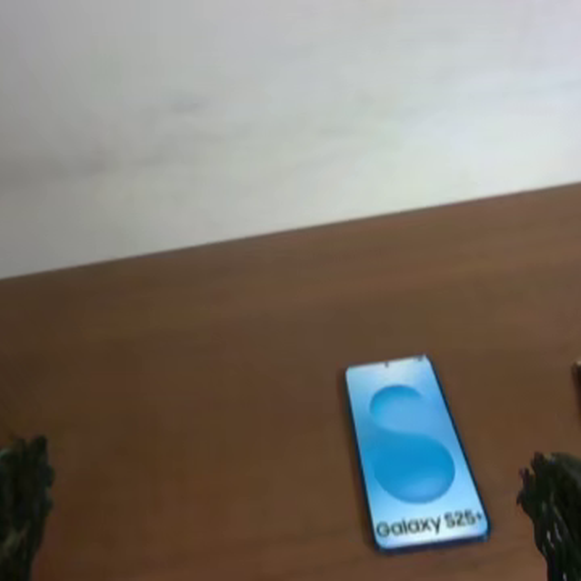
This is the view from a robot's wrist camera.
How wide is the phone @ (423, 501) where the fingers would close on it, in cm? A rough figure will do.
7 cm
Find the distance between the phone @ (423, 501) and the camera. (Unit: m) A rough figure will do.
0.35 m
